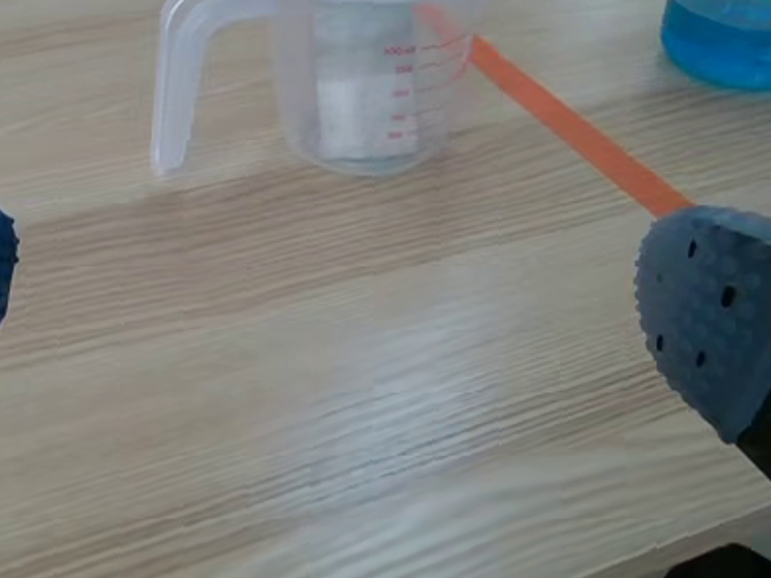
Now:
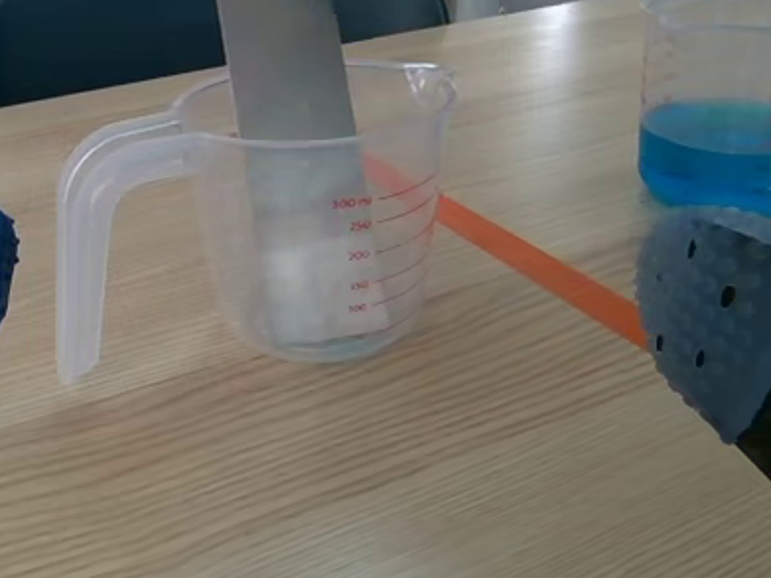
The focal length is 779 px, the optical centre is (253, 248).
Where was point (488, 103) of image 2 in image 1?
out of view
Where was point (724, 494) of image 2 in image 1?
hidden
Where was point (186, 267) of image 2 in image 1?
[252, 88]
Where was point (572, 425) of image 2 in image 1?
[549, 239]
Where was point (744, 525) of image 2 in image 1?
hidden
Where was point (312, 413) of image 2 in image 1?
[349, 213]
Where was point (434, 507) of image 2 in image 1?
[433, 287]
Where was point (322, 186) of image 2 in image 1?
[376, 34]
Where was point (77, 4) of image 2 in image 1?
out of view
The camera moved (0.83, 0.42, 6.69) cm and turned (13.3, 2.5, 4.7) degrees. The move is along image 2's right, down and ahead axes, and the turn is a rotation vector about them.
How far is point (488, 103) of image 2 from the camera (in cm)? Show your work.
In image 1: out of view, so can't triangulate
Depth by eye ≈ 51.4 cm
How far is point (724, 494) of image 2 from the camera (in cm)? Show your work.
In image 1: hidden, so can't triangulate
Depth by eye ≈ 20.2 cm
